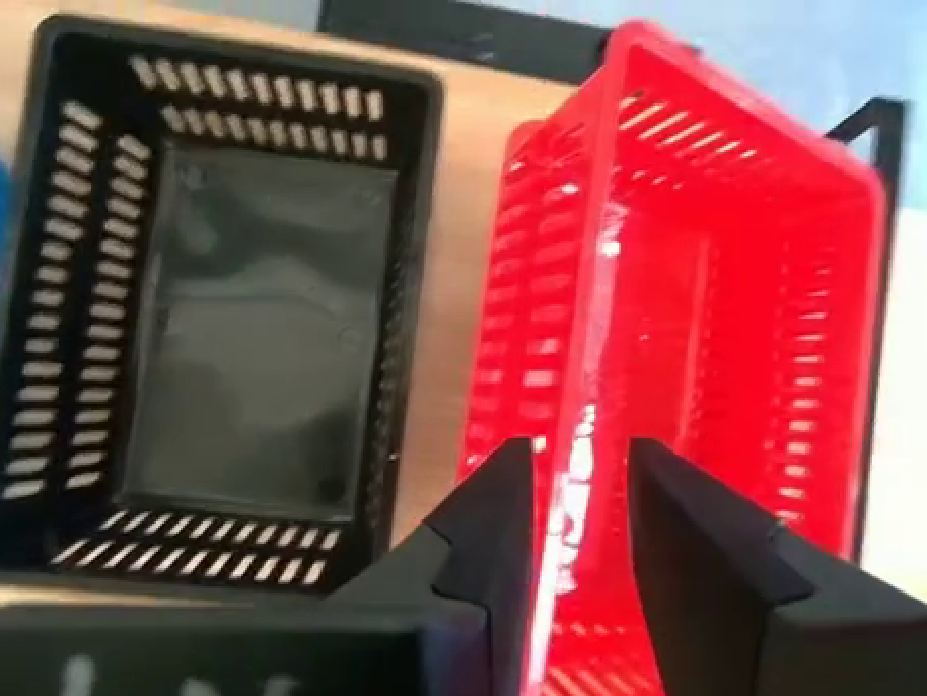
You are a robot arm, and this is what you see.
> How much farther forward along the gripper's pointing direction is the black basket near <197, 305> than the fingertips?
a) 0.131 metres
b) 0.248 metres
a
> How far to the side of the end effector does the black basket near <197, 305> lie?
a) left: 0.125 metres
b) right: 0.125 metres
a
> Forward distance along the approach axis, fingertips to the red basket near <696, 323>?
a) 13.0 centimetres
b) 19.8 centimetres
a
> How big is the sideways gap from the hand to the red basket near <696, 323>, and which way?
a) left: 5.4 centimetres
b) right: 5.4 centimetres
b
